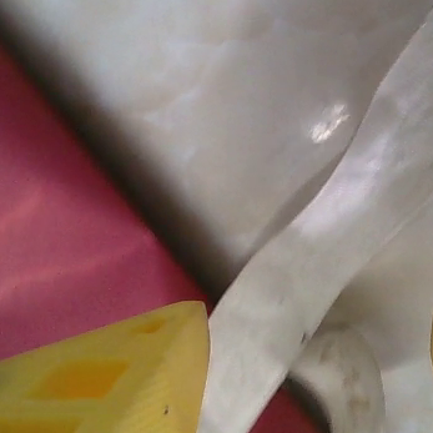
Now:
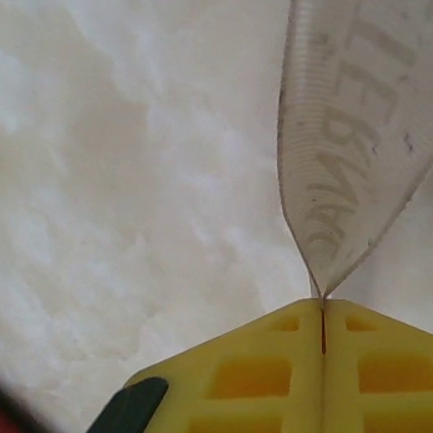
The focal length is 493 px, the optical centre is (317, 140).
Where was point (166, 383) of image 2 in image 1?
on the gripper
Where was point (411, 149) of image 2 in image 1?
moved
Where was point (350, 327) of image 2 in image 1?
on the gripper
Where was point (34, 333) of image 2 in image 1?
out of view
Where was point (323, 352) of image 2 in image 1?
on the gripper
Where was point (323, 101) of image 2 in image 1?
moved
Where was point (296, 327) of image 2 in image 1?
on the gripper
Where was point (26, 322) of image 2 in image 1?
out of view
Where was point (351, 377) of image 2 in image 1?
on the gripper
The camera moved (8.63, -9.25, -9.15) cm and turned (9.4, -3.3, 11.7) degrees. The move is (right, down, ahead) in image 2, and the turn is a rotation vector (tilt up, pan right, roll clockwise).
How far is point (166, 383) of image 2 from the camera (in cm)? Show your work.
In image 1: it moves with the camera, so can't triangulate
Depth by eye ≈ 6.3 cm
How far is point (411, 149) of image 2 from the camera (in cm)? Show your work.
In image 1: it moved, so can't triangulate
Depth by eye ≈ 10.5 cm
